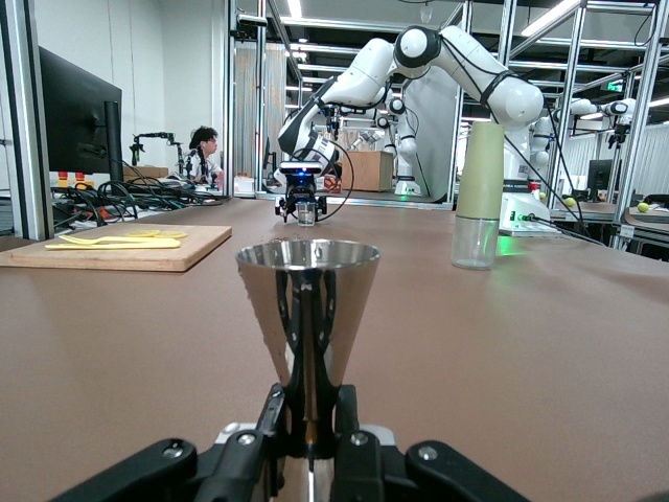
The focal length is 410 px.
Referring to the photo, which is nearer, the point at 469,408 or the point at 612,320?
the point at 469,408

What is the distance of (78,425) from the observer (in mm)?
218

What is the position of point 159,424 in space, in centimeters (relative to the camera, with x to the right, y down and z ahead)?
(-10.0, 9.4, 22.4)

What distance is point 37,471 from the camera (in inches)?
7.29

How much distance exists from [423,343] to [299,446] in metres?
0.234

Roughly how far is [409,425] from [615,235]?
1936 millimetres

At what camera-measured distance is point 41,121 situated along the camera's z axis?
669 mm

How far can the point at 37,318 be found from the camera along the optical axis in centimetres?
36.2

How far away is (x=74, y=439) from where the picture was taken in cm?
20.7

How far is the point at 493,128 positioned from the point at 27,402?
646 millimetres

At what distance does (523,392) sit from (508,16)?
179.2 cm

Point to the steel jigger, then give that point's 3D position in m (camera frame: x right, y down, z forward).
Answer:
[308,303], at (-0.008, 0.013, 0.113)

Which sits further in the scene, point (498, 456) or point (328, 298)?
point (498, 456)

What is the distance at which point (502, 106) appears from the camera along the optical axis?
104.6 cm

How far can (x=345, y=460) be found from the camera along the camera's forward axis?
0.350 feet

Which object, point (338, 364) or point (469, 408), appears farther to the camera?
point (469, 408)

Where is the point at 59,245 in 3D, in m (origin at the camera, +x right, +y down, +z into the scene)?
(-0.404, -0.015, 0.581)

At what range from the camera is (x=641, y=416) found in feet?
0.840
